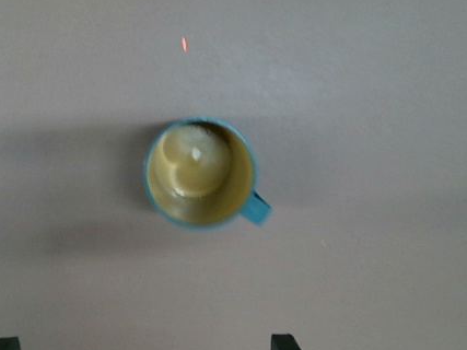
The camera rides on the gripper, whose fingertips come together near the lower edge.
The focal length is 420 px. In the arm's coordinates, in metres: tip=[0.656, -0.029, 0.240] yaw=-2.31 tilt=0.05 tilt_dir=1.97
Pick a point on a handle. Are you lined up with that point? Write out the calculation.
Handle: at (255, 209)
Spot straight below the gripper: (166, 209)
Gap right in the picture ≈ 0.073 m
Gap up in the picture ≈ 0.012 m
Picture right, in the arm's axes = (cos(yaw), sin(yaw)) = (cos(-2.31), sin(-2.31)) = (-0.674, -0.739)
Picture up, in the arm's axes = (-sin(yaw), cos(yaw)) = (0.739, -0.674)
Move = gap right × picture right + gap up × picture up = 0.073 × (-0.674, -0.739) + 0.012 × (0.739, -0.674) = (-0.040, -0.062) m
Target = tip + move = (0.656, -0.029) + (-0.040, -0.062) = (0.616, -0.091) m
Distance to move = √((-0.040)² + (-0.062)²) = 0.074 m
Lined up (within 0.02 m)? 0.074 ≥ 0.02, so no
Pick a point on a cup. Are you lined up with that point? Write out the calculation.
Cup: at (199, 170)
Spot straight below the gripper: (166, 209)
Gap right in the picture ≈ 0.031 m
Gap up in the picture ≈ 0.038 m
Picture right, in the arm's axes = (cos(yaw), sin(yaw)) = (cos(-2.31), sin(-2.31)) = (-0.674, -0.739)
Picture up, in the arm's axes = (-sin(yaw), cos(yaw)) = (0.739, -0.674)
Move = gap right × picture right + gap up × picture up = 0.031 × (-0.674, -0.739) + 0.038 × (0.739, -0.674) = (0.007, -0.049) m
Target = tip + move = (0.656, -0.029) + (0.007, -0.049) = (0.663, -0.078) m
Distance to move = √(0.007² + (-0.049)²) = 0.049 m
Lined up (within 0.02 m)? 0.049 ≥ 0.02, so no
